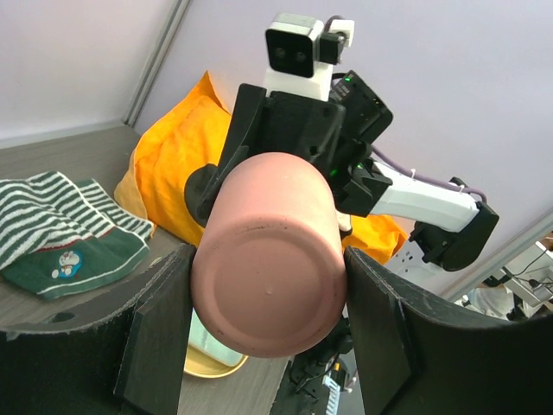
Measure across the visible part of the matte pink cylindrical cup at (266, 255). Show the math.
Real size ~ 5.4 cm
Endpoints: (196, 255), (341, 255)
Size in the image = 341 - 196 = 145 px
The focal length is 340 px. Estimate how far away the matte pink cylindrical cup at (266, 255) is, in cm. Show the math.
Distance from the camera = focal length * real size / size in the image = 340 * 5.4 / 145 = 12.7 cm
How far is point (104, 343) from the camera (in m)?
0.064
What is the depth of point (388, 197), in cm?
42.5
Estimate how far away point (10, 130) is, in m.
0.688
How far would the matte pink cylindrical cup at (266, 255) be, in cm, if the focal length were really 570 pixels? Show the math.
Distance from the camera = focal length * real size / size in the image = 570 * 5.4 / 145 = 21.2 cm
